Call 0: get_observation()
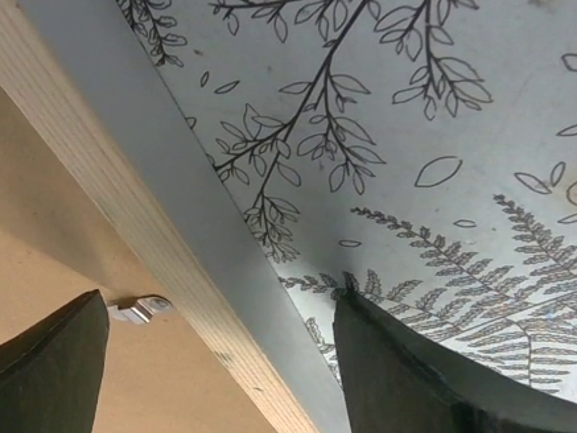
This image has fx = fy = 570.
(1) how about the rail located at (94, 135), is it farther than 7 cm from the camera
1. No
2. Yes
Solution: 2
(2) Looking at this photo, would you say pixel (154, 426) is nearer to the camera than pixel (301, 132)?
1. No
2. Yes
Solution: 1
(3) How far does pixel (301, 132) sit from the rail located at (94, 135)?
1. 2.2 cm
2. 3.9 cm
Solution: 2
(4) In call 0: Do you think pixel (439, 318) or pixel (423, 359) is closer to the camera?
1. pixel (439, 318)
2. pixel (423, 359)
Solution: 2
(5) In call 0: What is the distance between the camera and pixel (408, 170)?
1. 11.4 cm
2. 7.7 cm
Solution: 1
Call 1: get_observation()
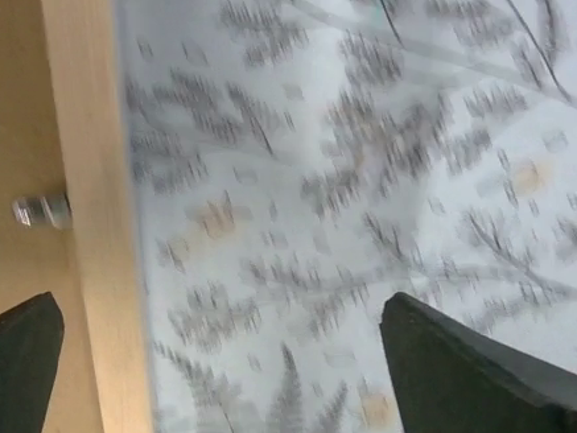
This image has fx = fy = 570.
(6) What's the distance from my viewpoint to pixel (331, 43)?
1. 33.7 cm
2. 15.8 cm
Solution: 2
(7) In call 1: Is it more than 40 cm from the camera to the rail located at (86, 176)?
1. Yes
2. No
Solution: 2
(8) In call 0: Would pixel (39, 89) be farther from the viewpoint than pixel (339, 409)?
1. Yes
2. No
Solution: 2
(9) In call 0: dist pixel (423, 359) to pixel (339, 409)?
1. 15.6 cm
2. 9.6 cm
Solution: 2
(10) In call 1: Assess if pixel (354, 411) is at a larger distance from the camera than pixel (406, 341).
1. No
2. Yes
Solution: 2
